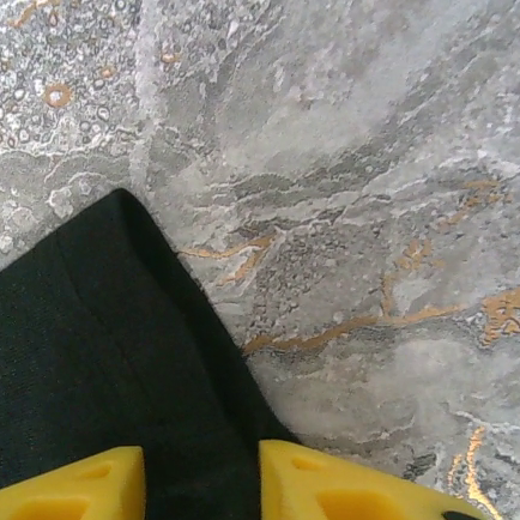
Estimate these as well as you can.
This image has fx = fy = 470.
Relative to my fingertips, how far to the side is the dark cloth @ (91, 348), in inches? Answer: The left-right offset of the dark cloth @ (91, 348) with respect to the end effector is 0.9 in left.
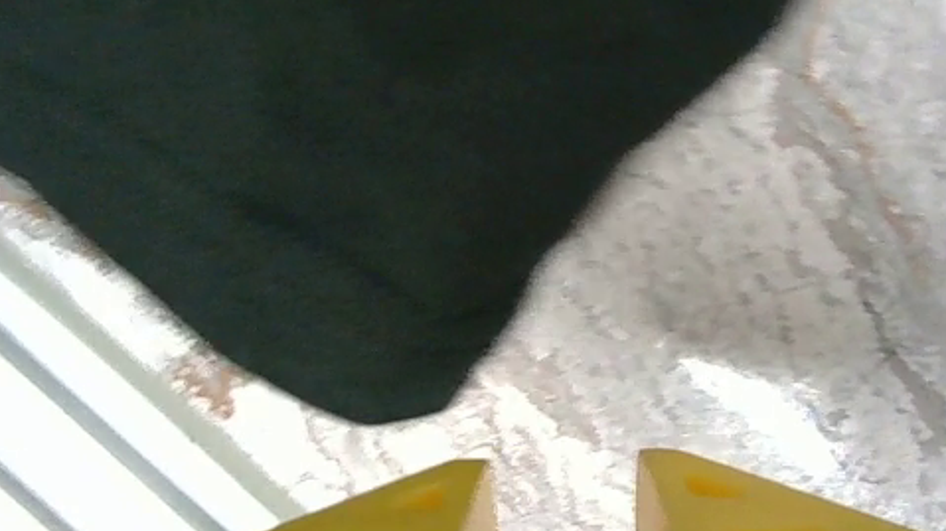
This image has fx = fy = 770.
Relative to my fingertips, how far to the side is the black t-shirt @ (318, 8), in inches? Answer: The left-right offset of the black t-shirt @ (318, 8) with respect to the end effector is 1.4 in left.
